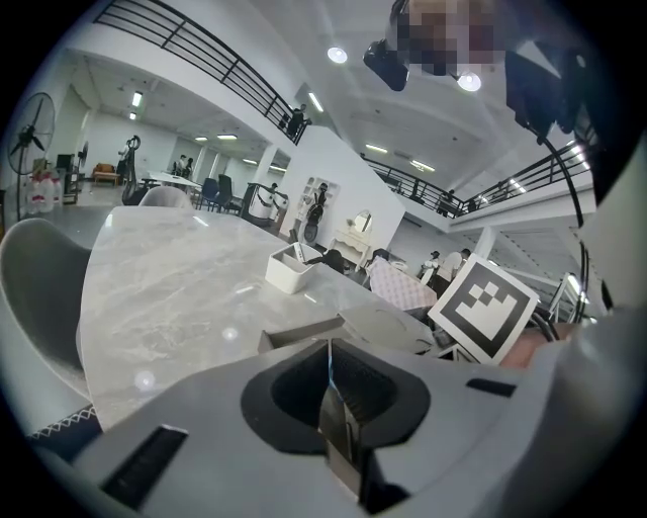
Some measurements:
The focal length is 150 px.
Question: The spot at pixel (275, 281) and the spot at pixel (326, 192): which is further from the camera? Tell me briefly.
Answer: That's the spot at pixel (326, 192).

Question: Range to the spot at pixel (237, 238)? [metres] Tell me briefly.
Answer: It's about 0.5 m away.

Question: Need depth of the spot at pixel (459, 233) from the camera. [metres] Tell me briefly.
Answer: 3.6 m, roughly.

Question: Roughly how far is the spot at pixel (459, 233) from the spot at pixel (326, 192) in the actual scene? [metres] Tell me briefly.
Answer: The distance is about 4.0 m.

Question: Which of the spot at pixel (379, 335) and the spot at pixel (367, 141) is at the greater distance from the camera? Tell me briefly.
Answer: The spot at pixel (367, 141) is further.

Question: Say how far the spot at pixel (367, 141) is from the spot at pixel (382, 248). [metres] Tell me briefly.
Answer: Just about 5.5 m.

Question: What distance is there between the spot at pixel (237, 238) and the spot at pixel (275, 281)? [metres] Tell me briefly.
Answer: approx 0.3 m

